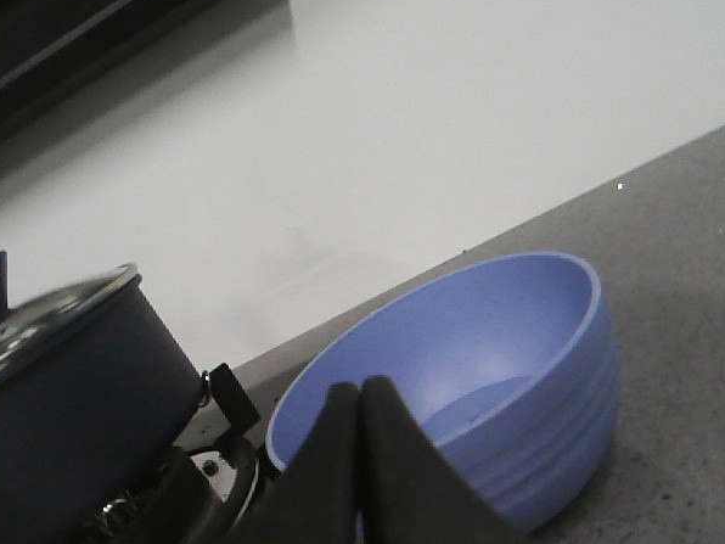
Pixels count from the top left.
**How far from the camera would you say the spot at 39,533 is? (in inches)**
The camera sees the spot at 39,533 at a depth of 11 inches.

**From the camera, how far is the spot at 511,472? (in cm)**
The spot at 511,472 has a depth from the camera of 17 centimetres.

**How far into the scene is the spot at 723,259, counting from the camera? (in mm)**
The spot at 723,259 sits 325 millimetres from the camera.

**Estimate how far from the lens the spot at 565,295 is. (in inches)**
Looking through the camera, the spot at 565,295 is about 10 inches away.

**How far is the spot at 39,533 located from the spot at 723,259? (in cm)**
The distance of the spot at 39,533 from the spot at 723,259 is about 37 centimetres.

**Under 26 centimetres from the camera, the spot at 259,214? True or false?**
false

